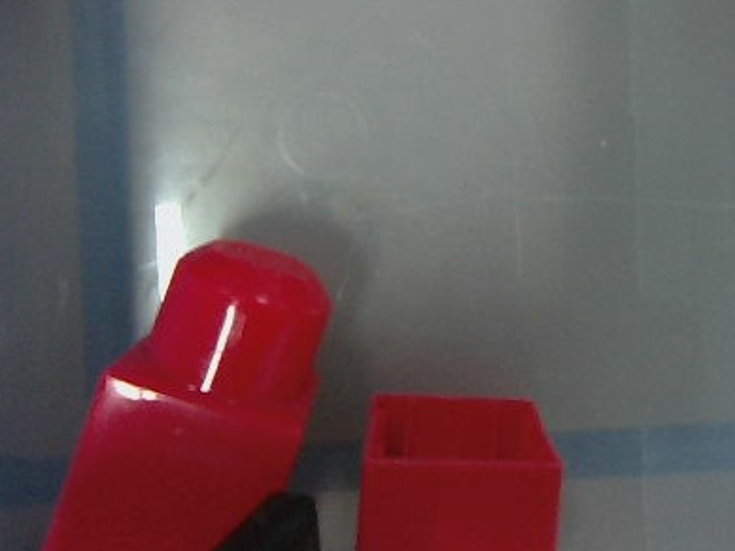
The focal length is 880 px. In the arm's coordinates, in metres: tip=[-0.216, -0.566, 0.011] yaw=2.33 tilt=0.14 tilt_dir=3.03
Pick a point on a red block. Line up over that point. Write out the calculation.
Red block: pixel (452, 512)
Where the gripper would land: (543, 489)
Gap right in the picture ≈ -0.017 m
Gap up in the picture ≈ 0.007 m (measured in the arm's xy plane; from this camera angle, the point appears below the landing spot)
Picture right, in the arm's axes = (cos(yaw), sin(yaw)) = (cos(2.33), sin(2.33)) = (-0.688, 0.725)
Picture up, in the arm's axes = (-sin(yaw), cos(yaw)) = (-0.725, -0.688)
Move = gap right × picture right + gap up × picture up = -0.017 × (-0.688, 0.725) + 0.007 × (-0.725, -0.688) = (0.007, -0.017) m
New position = tip + move = (-0.216, -0.566) + (0.007, -0.017) = (-0.209, -0.583) m
Length of the move = √(0.007² + (-0.017)²) = 0.018 m
Already lined up (within 0.02 m)? 0.018 < 0.02, so yes
